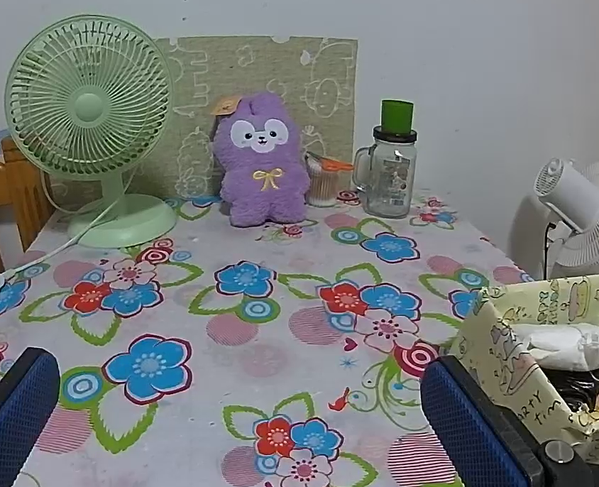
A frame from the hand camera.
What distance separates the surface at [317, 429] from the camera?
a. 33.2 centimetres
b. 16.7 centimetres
a
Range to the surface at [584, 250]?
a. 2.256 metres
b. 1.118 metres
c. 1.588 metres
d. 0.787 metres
d
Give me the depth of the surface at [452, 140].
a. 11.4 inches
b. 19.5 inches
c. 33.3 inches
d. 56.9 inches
c
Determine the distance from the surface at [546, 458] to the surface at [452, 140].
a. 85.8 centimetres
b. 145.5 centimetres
a
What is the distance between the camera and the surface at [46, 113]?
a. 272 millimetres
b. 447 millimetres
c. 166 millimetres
b
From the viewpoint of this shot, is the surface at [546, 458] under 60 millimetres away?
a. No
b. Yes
a
